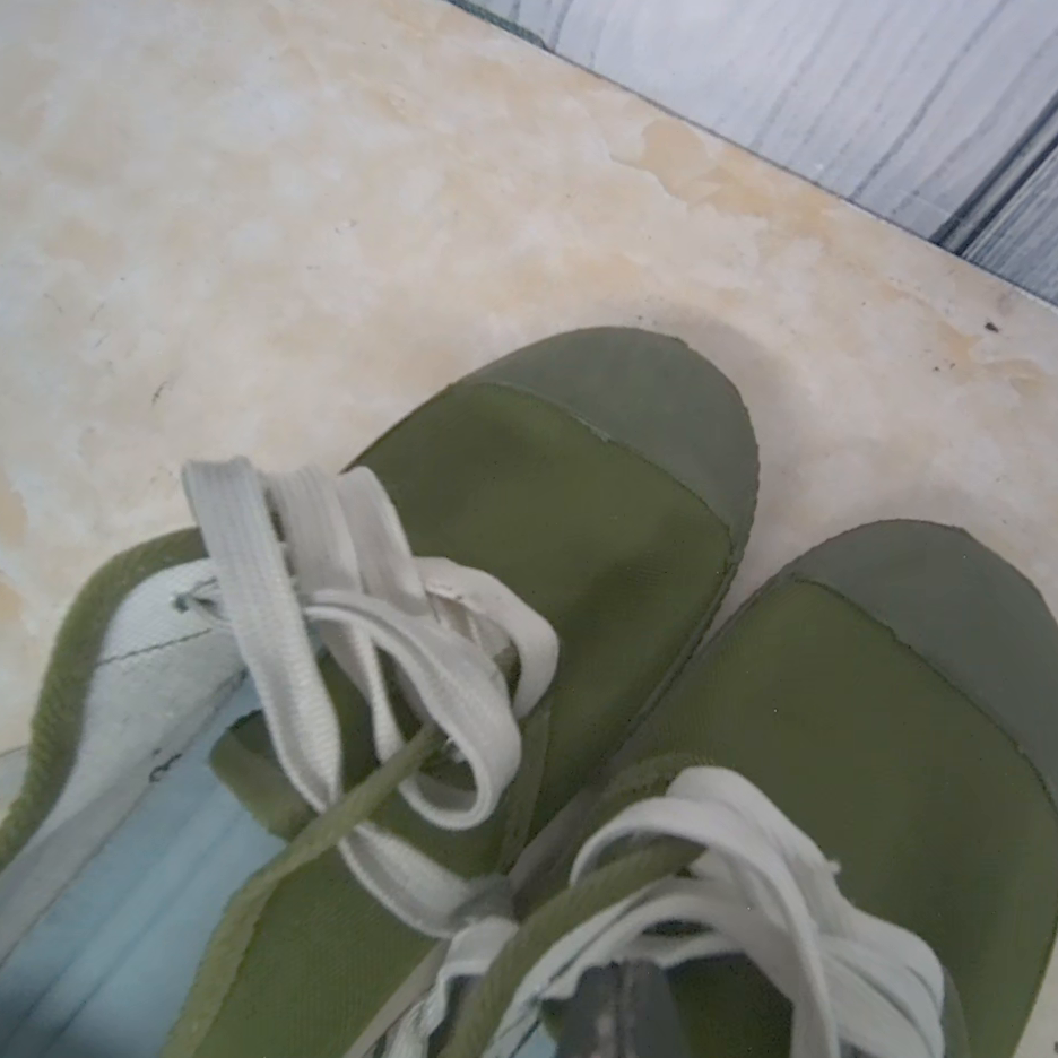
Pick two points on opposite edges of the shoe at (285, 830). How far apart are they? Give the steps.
True size: about 8.5 cm
Opposite edges: (50, 663), (443, 942)
Size in pixels = sqrt((443 - 50)^2 + (942 - 663)^2) = 482 px
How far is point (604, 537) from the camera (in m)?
0.189
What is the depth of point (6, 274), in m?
0.250
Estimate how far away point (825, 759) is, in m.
0.172
